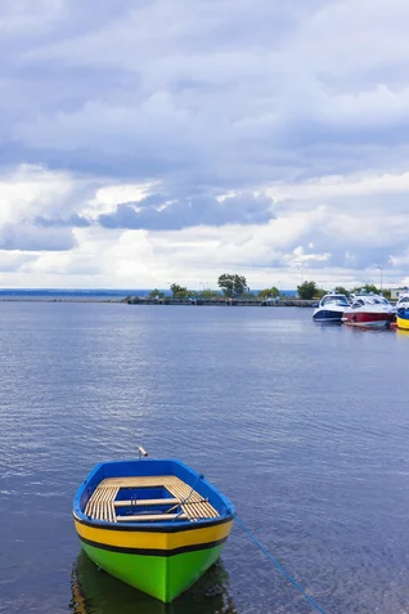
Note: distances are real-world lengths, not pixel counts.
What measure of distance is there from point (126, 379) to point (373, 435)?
28652 mm

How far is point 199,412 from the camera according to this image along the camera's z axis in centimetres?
4748

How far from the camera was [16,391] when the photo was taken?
5586cm

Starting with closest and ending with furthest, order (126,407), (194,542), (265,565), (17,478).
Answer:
(194,542) < (265,565) < (17,478) < (126,407)

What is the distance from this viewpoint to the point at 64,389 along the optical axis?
57490mm

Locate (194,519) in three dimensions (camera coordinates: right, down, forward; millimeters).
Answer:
(-255, 5607, 20850)

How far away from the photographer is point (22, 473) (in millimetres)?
31859

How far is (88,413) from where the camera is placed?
46.5 meters

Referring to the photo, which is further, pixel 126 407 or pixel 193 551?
pixel 126 407

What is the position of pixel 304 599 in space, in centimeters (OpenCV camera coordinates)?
(249, 731, 1967)

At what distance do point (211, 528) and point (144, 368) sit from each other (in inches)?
2163

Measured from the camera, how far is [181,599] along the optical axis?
19492mm

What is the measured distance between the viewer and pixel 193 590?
20007 mm

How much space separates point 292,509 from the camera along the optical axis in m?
27.2

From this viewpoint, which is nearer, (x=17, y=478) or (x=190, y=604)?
(x=190, y=604)

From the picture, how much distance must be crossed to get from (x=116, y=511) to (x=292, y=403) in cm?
3058

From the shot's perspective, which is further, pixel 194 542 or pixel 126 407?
pixel 126 407

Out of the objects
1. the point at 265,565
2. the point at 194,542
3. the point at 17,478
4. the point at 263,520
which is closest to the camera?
the point at 194,542

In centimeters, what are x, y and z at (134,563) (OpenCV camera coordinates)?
(-168, 612, 1886)

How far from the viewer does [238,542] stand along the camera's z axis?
939 inches

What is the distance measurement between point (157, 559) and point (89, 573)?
361 cm

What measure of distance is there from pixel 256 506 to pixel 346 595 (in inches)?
307

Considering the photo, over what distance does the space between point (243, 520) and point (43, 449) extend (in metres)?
13.4
